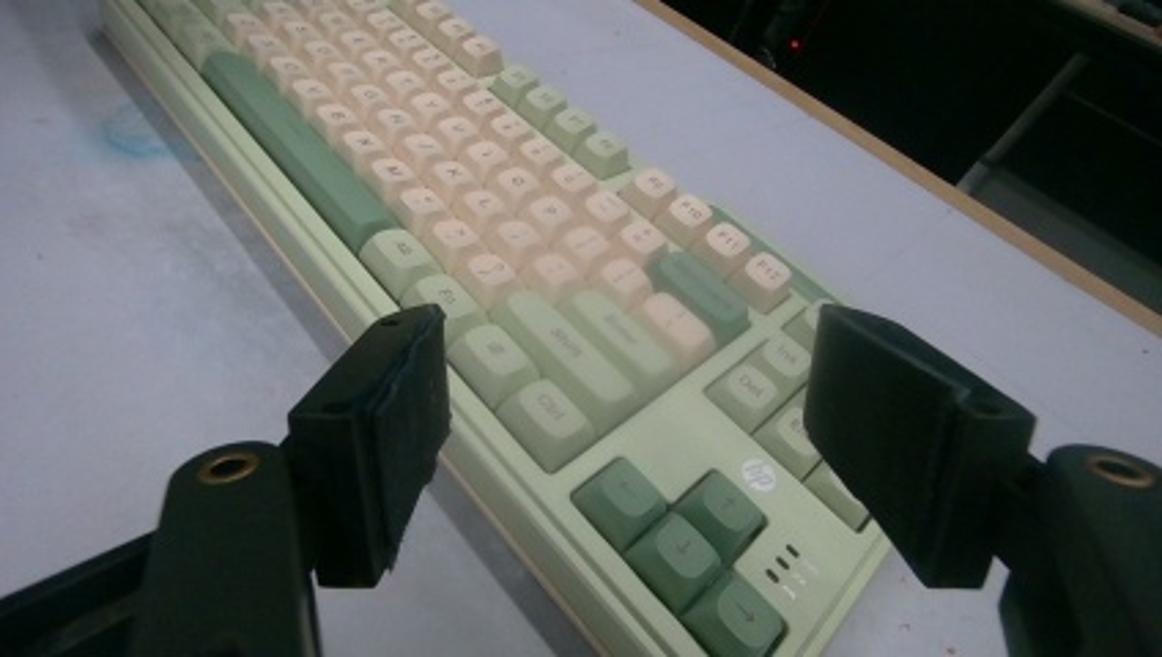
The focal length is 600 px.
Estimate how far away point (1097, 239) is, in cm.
133.3
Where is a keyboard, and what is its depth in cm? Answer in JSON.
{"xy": [437, 187], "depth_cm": 21.3}
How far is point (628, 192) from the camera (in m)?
0.235
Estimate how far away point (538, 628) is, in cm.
14.7
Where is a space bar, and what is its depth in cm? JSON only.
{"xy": [349, 206], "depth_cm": 19.1}
